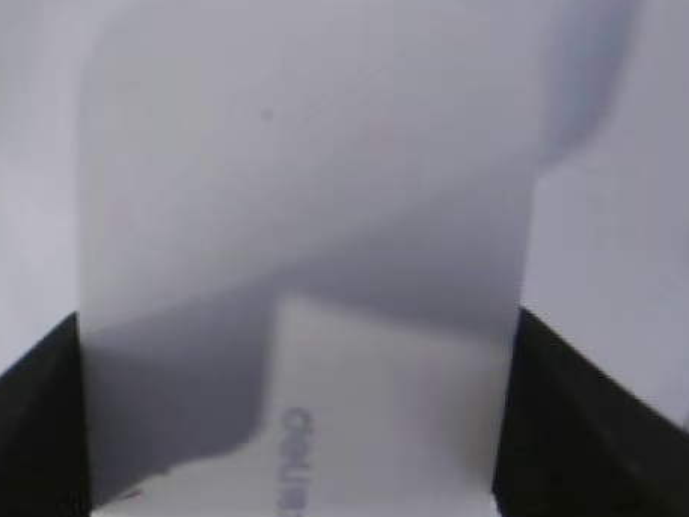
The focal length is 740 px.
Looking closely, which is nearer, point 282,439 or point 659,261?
point 282,439

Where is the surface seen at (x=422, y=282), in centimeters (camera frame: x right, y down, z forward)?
(1.1, 0.3, 10.2)

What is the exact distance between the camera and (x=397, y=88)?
94 millimetres

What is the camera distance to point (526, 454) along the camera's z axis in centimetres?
10.3

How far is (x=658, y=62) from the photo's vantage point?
0.226m

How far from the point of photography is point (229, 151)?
9.5 cm

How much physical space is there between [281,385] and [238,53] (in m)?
0.046

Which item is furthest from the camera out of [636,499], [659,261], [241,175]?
[659,261]

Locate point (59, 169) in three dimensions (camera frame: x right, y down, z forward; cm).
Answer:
(-10.0, -3.1, 25.4)

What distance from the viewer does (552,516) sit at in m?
0.096

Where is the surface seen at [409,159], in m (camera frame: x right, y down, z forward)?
(0.009, -0.013, 0.097)

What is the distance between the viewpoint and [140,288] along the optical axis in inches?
3.93

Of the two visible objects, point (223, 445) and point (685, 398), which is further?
point (685, 398)

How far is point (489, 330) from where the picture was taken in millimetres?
106

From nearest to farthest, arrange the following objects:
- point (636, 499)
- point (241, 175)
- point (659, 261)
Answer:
point (636, 499) → point (241, 175) → point (659, 261)

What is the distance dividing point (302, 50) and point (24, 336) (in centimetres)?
22.7

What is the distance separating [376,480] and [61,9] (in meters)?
0.195

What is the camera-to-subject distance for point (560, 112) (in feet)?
0.765

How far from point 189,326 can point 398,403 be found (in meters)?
0.032

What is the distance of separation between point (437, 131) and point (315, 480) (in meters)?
0.053

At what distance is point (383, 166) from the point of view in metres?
0.097

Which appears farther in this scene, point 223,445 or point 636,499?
point 223,445

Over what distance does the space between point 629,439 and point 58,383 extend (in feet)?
0.220
